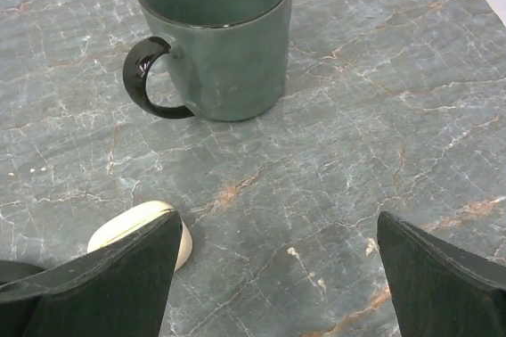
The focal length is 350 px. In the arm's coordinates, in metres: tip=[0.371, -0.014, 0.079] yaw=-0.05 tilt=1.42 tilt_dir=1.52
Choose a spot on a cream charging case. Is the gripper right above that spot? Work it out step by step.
Cream charging case: at (143, 213)
Going straight down, the gripper lands at: (278, 268)
Error right in the picture ≈ -0.076 m
Error up in the picture ≈ 0.024 m
Picture right, in the arm's axes = (cos(yaw), sin(yaw)) = (cos(-0.05), sin(-0.05)) = (0.999, -0.050)
Picture up, in the arm's axes = (-sin(yaw), cos(yaw)) = (0.050, 0.999)
Move = error right × picture right + error up × picture up = -0.076 × (0.999, -0.050) + 0.024 × (0.050, 0.999) = (-0.075, 0.028) m
Target = tip + move = (0.371, -0.014) + (-0.075, 0.028) = (0.296, 0.014) m
Distance to move = √((-0.075)² + 0.028²) = 0.080 m
Lined up (within 0.02 m)? 0.080 ≥ 0.02, so no
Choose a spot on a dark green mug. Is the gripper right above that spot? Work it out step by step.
Dark green mug: at (218, 12)
Going straight down, the gripper lands at: (278, 268)
Error right in the picture ≈ -0.042 m
Error up in the picture ≈ 0.159 m
Picture right, in the arm's axes = (cos(yaw), sin(yaw)) = (cos(-0.05), sin(-0.05)) = (0.999, -0.050)
Picture up, in the arm's axes = (-sin(yaw), cos(yaw)) = (0.050, 0.999)
Move = error right × picture right + error up × picture up = -0.042 × (0.999, -0.050) + 0.159 × (0.050, 0.999) = (-0.034, 0.161) m
Target = tip + move = (0.371, -0.014) + (-0.034, 0.161) = (0.337, 0.147) m
Distance to move = √((-0.034)² + 0.161²) = 0.165 m
Lined up (within 0.02 m)? 0.165 ≥ 0.02, so no
